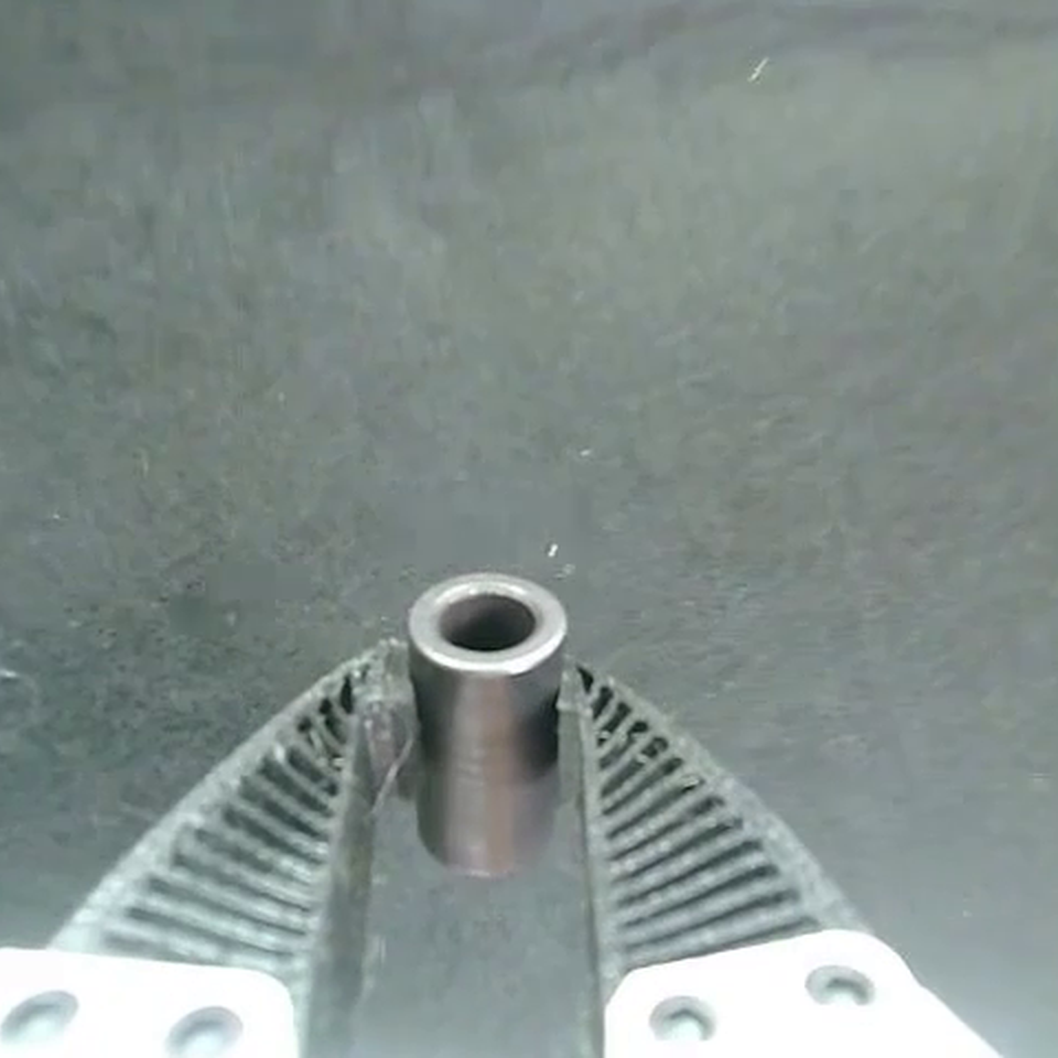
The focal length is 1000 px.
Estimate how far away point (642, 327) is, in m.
0.194
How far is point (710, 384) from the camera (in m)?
0.194
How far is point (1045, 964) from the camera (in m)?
0.178
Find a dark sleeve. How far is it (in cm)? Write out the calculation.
Position in the image: (483, 750)
Edges: (488, 574), (488, 876)
Apparent size = 876 - 574 = 302 px
Physical size ≈ 4.0 cm
Depth = focal length × physical size / apparent size = 1000 × 4.0 / 302 = 13.2 cm
